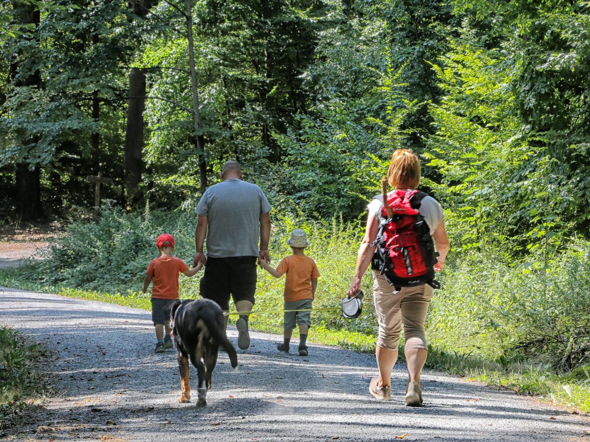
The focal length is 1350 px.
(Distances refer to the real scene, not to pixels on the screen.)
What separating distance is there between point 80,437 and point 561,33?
57.7ft

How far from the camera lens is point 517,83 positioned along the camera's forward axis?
26.3 metres

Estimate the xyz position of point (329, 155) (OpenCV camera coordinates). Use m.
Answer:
(1.09, -2.09, 43.22)

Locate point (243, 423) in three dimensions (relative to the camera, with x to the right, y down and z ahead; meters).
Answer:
(-0.39, 1.55, 10.33)

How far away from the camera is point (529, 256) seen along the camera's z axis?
26582mm

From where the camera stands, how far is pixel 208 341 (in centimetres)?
1140

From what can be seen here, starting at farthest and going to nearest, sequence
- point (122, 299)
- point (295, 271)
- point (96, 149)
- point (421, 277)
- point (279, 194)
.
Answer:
1. point (96, 149)
2. point (279, 194)
3. point (122, 299)
4. point (295, 271)
5. point (421, 277)

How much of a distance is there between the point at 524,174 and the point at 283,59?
113 feet

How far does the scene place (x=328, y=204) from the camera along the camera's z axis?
140ft

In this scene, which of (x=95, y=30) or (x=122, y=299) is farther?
(x=95, y=30)

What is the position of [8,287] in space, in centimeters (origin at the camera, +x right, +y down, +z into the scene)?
(-841, 194, 3977)

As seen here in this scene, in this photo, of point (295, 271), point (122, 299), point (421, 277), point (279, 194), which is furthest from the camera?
point (279, 194)

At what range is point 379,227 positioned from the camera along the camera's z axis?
10.8 metres

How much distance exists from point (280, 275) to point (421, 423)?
7126 millimetres

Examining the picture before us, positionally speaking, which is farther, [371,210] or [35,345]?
[35,345]

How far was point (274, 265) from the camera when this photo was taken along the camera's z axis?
3494 centimetres

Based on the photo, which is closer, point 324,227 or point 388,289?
point 388,289

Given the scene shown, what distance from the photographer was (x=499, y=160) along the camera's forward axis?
3169 centimetres

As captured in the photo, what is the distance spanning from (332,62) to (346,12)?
8.61 meters

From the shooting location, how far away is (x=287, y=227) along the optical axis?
1459 inches

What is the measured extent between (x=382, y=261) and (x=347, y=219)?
1281 inches

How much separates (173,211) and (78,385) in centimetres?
3759

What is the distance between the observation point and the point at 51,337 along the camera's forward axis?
20.4 metres
